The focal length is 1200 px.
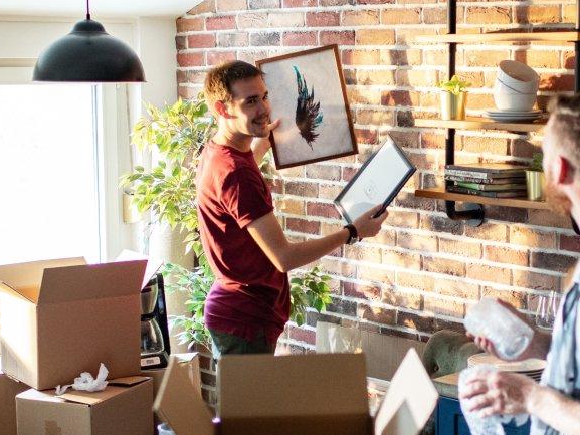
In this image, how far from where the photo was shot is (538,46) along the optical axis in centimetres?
393

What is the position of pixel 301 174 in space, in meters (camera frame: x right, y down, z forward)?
(0.05, -0.17, 4.85)

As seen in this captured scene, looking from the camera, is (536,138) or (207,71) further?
(207,71)

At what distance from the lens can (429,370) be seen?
157 inches

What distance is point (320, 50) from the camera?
4.50 meters

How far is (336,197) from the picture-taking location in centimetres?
435

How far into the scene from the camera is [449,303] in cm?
430

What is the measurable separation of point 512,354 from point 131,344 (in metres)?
2.40

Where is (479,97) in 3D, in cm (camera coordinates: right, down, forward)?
(66, -41, 413)

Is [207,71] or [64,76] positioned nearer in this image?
[64,76]

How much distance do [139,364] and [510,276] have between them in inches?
55.2

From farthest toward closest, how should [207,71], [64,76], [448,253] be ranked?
[207,71] → [448,253] → [64,76]

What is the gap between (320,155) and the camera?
4.54 m

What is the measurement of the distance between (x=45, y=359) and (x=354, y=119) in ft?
4.69

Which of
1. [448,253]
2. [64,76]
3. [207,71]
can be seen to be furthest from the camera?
[207,71]

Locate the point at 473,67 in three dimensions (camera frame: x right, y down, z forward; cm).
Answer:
(64, -52, 415)

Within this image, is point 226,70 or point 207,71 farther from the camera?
point 207,71

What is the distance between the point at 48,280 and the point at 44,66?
33.5 inches

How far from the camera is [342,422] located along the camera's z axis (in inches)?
74.0

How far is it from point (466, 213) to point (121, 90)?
1893 mm

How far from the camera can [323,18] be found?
15.3 feet

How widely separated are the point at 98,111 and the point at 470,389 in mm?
3578

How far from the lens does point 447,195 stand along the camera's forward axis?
161 inches
